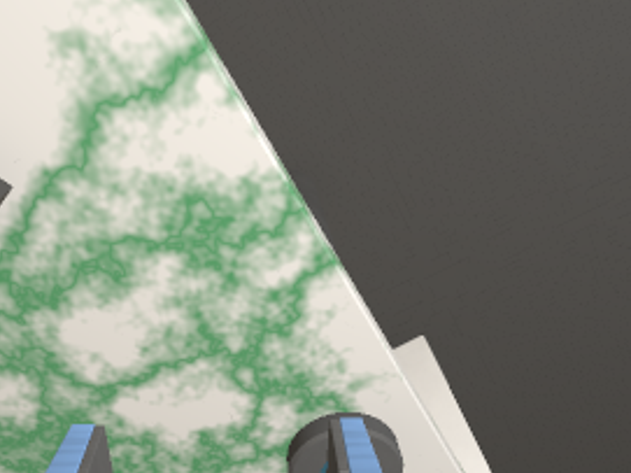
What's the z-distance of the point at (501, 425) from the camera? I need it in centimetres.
Depth: 128.1 cm.
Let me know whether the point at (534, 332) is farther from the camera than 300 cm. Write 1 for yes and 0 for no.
0
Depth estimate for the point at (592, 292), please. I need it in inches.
I'd estimate 45.5 in.
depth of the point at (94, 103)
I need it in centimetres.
It's about 31.0 cm away.
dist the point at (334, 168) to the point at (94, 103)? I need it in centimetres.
Around 70.1 cm, point to point.
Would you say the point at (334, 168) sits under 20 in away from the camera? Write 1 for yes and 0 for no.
0
